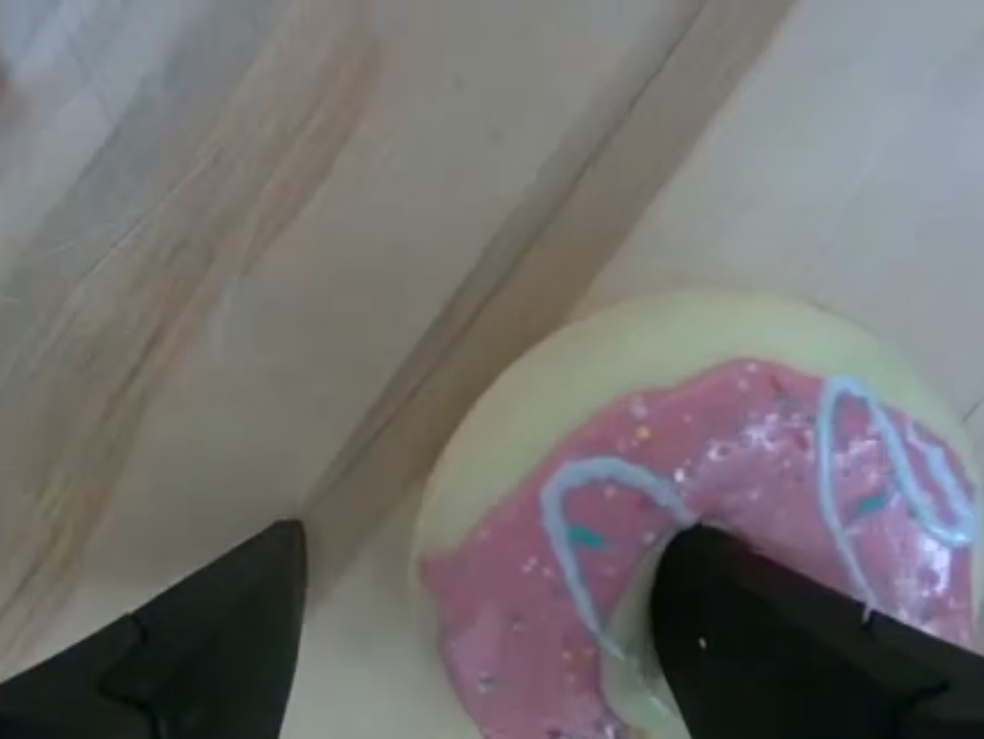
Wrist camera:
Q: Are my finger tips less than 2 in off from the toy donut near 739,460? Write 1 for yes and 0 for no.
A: 1
